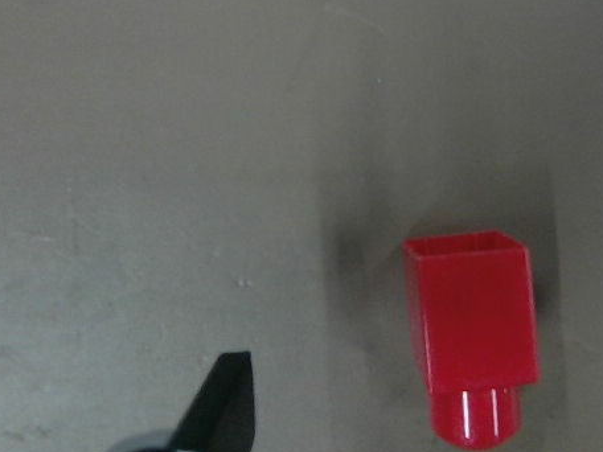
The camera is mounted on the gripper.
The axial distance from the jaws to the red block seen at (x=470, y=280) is 0.2 in.
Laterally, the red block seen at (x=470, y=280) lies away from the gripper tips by 0.4 in right.
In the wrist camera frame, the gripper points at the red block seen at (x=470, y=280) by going up.
